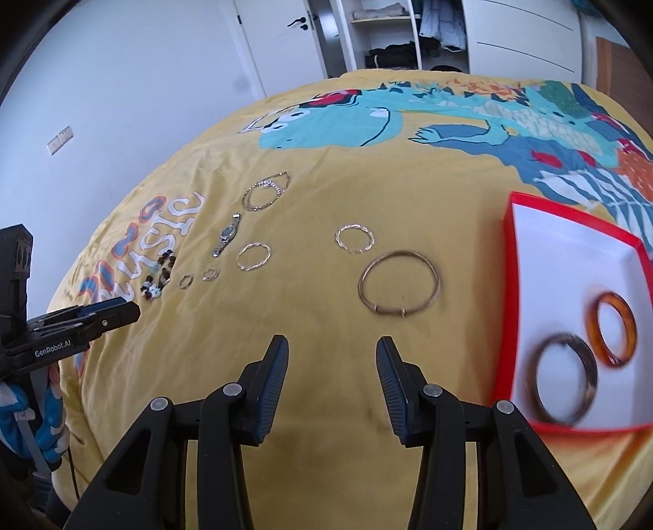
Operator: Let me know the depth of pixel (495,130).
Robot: Estimated at 33.4cm.
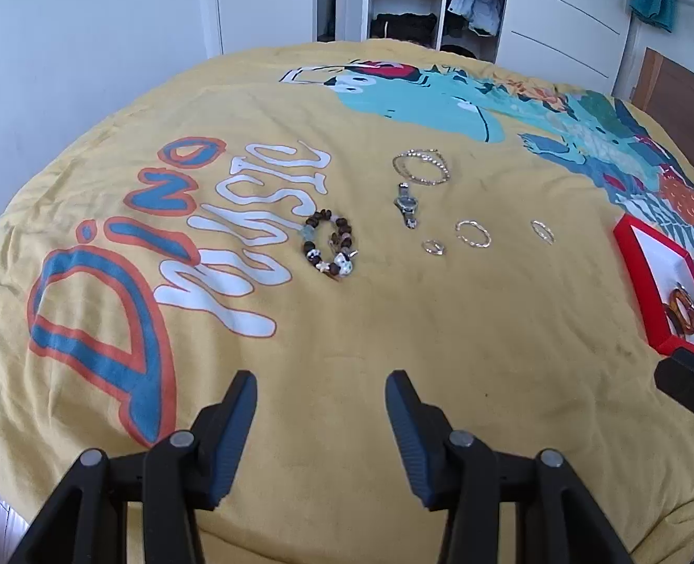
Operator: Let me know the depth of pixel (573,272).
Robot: Estimated at 29.1cm.
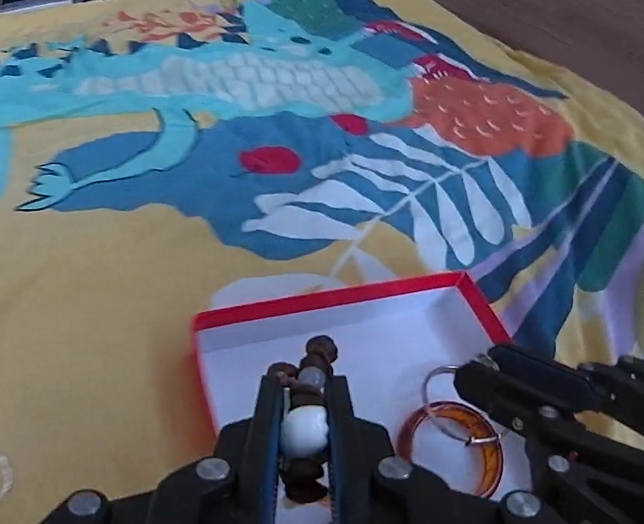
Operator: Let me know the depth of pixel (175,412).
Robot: Estimated at 21.7cm.
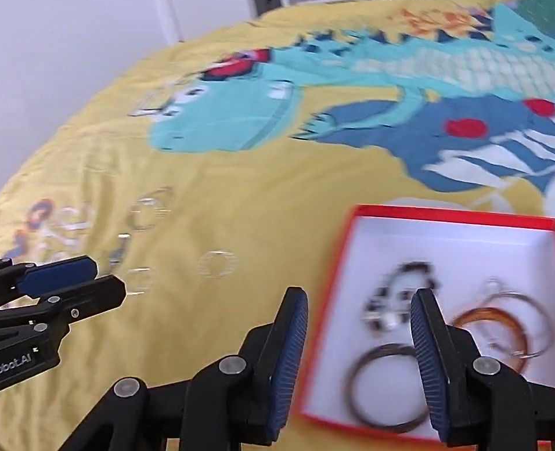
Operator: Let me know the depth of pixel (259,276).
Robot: Estimated at 36.6cm.
